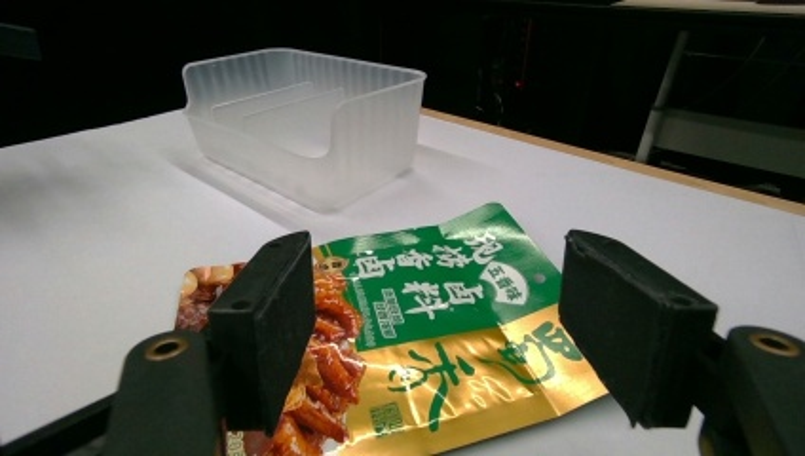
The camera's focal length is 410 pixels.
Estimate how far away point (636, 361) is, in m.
0.072
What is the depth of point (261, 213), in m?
0.352
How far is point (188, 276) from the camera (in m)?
0.266
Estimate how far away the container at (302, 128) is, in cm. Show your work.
Actual size ≈ 24.4 cm
Opposite edges: (185, 111), (416, 149)
Apparent size = sqrt((416 - 185)^2 + (149 - 111)^2) = 234 px
Depth = focal length * actual size / apparent size = 410 * 24.4 / 234 = 42.8 cm
